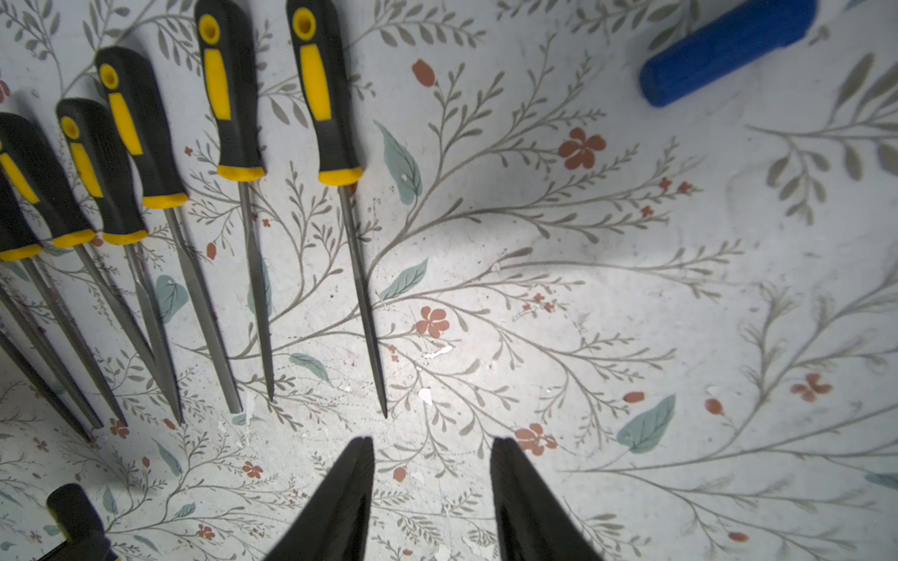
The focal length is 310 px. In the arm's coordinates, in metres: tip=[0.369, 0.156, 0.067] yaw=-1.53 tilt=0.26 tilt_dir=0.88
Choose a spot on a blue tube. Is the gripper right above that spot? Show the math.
Blue tube: at (765, 24)
Where the gripper would land: (462, 351)
Error right in the picture: about 0.084 m
Error up in the picture: about 0.113 m
Picture right, in the arm's axes = (cos(yaw), sin(yaw)) = (cos(-1.53), sin(-1.53)) = (0.041, -0.999)
Picture up, in the arm's axes = (-sin(yaw), cos(yaw)) = (0.999, 0.041)
Move = error right * picture right + error up * picture up = 0.084 * (0.041, -0.999) + 0.113 * (0.999, 0.041) = (0.116, -0.079) m
Target = tip + move = (0.369, 0.156) + (0.116, -0.079) = (0.485, 0.077) m
Length of the move = sqrt(0.116^2 + (-0.079)^2) = 0.140 m
Lined up (within 0.02 m)? 0.140 >= 0.02, so no
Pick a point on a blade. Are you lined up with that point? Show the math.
Blade: at (191, 271)
Where the gripper would land: (462, 351)
Error right in the picture: about -0.141 m
Error up in the picture: about 0.030 m
Picture right, in the arm's axes = (cos(yaw), sin(yaw)) = (cos(-1.53), sin(-1.53)) = (0.041, -0.999)
Picture up, in the arm's axes = (-sin(yaw), cos(yaw)) = (0.999, 0.041)
Move = error right * picture right + error up * picture up = -0.141 * (0.041, -0.999) + 0.030 * (0.999, 0.041) = (0.024, 0.142) m
Target = tip + move = (0.369, 0.156) + (0.024, 0.142) = (0.393, 0.298) m
Length of the move = sqrt(0.024^2 + 0.142^2) = 0.144 m
Lined up (within 0.02 m)? 0.144 >= 0.02, so no
